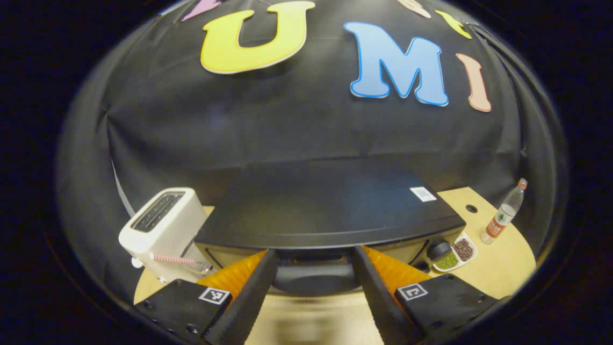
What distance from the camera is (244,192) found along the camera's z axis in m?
0.248

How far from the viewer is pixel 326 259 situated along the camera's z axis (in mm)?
153

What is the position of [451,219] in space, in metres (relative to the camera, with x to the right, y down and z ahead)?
(0.186, 0.068, 0.154)

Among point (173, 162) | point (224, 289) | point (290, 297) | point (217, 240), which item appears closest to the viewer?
point (224, 289)

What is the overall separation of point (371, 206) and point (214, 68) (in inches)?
20.13

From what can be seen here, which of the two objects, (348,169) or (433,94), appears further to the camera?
(433,94)

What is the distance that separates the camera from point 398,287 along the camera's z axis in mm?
67

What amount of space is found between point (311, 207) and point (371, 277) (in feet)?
0.432

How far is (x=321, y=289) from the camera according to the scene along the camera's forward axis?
13.5 centimetres

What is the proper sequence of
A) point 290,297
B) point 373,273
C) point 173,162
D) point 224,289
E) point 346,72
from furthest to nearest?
1. point 173,162
2. point 346,72
3. point 290,297
4. point 373,273
5. point 224,289

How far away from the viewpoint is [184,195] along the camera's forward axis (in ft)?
0.943

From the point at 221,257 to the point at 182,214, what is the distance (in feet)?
0.536

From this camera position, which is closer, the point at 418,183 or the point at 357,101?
the point at 418,183

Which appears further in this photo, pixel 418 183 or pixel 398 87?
pixel 398 87

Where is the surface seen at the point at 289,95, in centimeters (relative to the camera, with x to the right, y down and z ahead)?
(-4.4, -21.8, 39.1)

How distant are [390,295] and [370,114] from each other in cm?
45.5

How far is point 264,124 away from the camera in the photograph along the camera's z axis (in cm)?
42.1

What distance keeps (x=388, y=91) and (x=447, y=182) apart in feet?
1.534

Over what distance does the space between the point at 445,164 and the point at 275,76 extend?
642 millimetres

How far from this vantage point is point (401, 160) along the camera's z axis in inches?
18.53

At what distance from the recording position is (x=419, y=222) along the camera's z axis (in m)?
0.162

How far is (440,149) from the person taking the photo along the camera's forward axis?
1.491 feet

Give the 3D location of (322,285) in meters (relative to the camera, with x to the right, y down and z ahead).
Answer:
(0.014, 0.124, 0.132)
